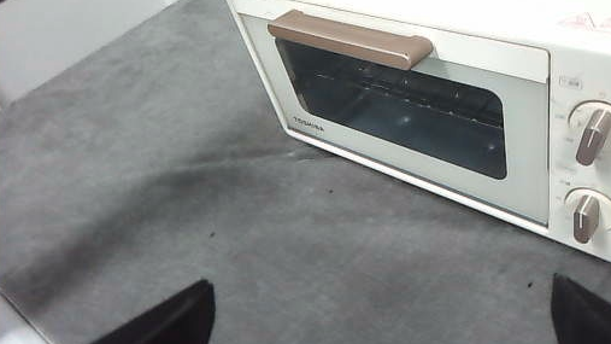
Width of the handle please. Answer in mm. 24 millimetres
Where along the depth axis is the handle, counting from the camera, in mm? 364 millimetres
